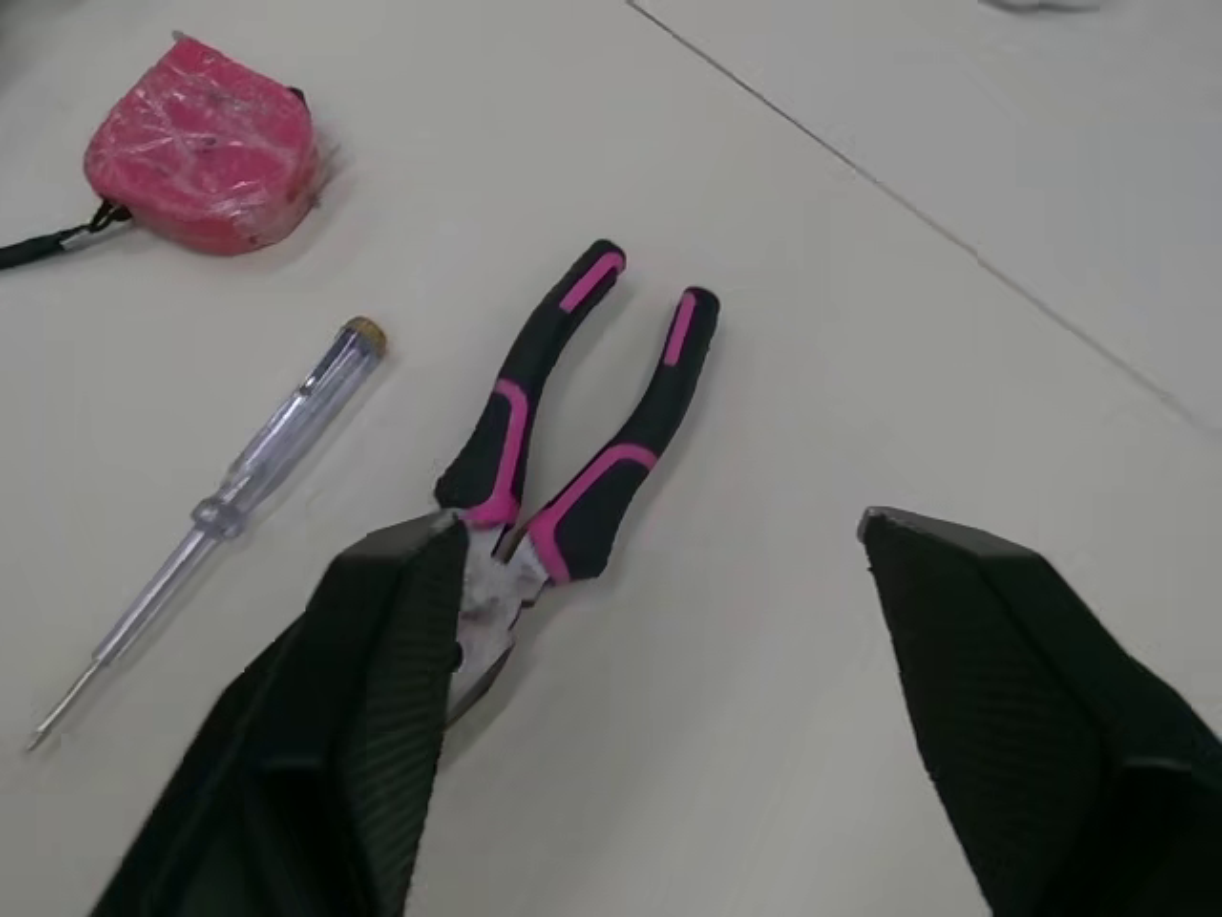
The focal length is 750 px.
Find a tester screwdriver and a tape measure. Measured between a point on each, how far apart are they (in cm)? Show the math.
Tester screwdriver: at (212, 518), depth ≈ 19.6 cm
Tape measure: at (197, 146), depth ≈ 21.4 cm
Gap in the image plane ≈ 10.7 cm
Depth gap = 21.4 − 19.6 = 1.8 cm
Straight-line distance = √(gap in the image plane² + depth gap²) = √(10.7² + 1.8²) = 10.9 cm
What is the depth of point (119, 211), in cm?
21.6
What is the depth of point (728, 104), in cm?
25.9
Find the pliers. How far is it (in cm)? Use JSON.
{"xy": [606, 501], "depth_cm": 20.0}
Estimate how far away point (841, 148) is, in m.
0.260
